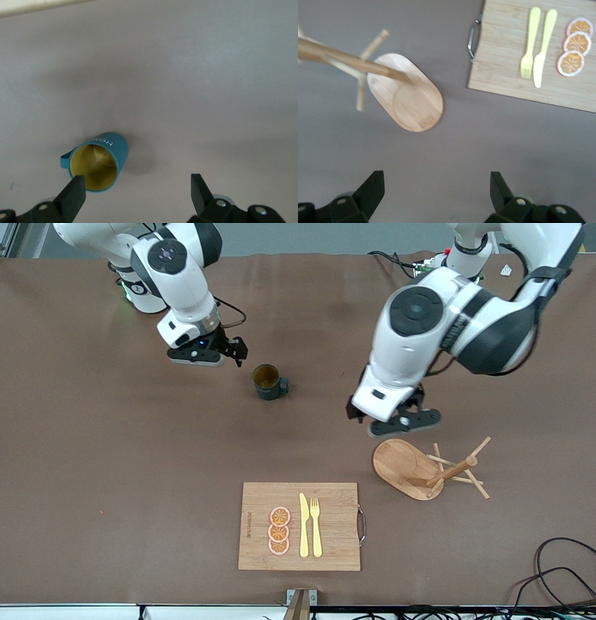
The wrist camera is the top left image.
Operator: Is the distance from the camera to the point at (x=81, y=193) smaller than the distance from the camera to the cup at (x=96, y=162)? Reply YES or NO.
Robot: YES
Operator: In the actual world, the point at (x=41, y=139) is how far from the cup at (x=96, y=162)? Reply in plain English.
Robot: My estimate is 129 mm.
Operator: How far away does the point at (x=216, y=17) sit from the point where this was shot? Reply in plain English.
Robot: Somewhere near 333 mm.
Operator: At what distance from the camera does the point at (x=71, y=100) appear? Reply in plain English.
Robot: Around 367 mm.
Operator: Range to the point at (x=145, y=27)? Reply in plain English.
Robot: I'd estimate 344 mm.
